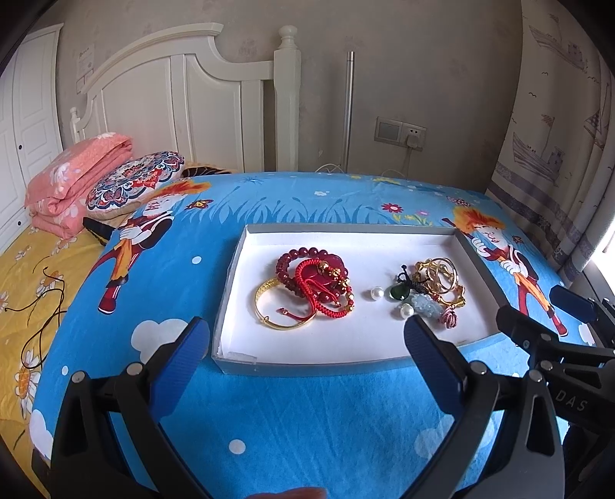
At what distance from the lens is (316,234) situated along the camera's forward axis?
0.287 m

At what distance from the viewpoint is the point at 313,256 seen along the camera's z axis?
277 mm

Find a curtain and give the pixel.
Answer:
[557, 134]

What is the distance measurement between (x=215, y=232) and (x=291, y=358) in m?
0.214

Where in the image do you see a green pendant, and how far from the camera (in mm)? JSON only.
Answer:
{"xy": [399, 293], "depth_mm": 234}

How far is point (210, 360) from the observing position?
7.07 inches

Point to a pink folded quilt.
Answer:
(77,180)

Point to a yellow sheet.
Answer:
(23, 292)

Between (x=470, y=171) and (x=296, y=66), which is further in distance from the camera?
(x=470, y=171)

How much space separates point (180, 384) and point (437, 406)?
0.193 meters

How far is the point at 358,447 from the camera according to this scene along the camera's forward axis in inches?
5.03

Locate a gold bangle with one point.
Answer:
(283, 324)

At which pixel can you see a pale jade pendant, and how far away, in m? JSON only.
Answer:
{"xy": [425, 307], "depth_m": 0.213}

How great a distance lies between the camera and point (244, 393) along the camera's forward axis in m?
0.161

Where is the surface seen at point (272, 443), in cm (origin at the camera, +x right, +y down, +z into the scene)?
(-2.5, 13.9, 13.0)

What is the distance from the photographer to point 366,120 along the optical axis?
2.274ft

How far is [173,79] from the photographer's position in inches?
25.17

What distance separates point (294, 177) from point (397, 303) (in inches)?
12.67

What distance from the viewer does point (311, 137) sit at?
2.539 ft

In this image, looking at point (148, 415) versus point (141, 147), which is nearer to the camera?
point (148, 415)

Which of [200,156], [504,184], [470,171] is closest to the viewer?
[504,184]

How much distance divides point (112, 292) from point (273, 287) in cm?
21.5

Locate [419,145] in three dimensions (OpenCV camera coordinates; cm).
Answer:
(39.3, -37.4, 69.7)
